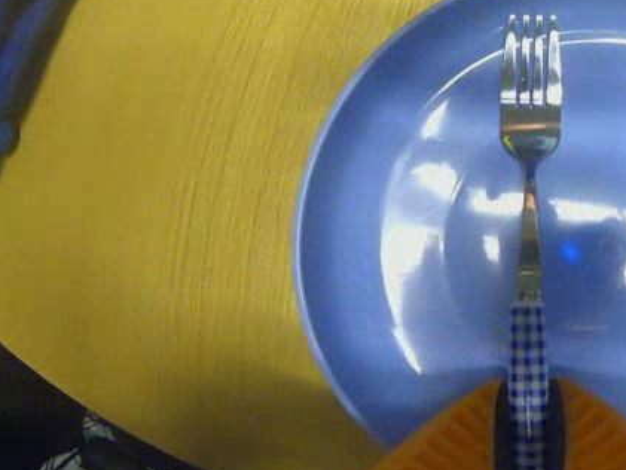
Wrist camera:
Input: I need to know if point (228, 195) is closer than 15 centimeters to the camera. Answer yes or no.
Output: no
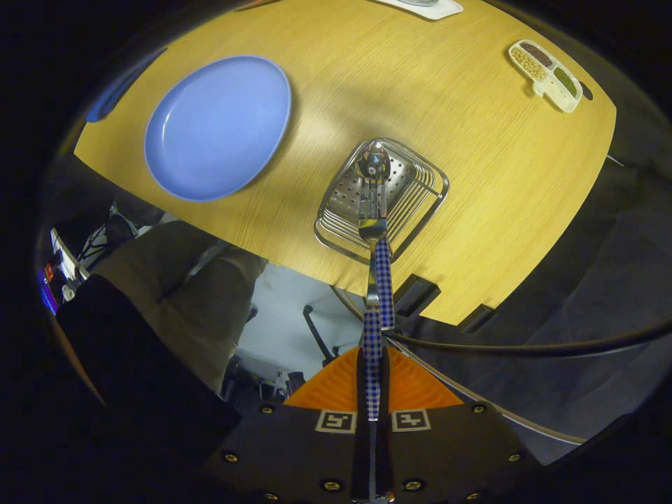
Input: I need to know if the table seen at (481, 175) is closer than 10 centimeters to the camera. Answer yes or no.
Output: no
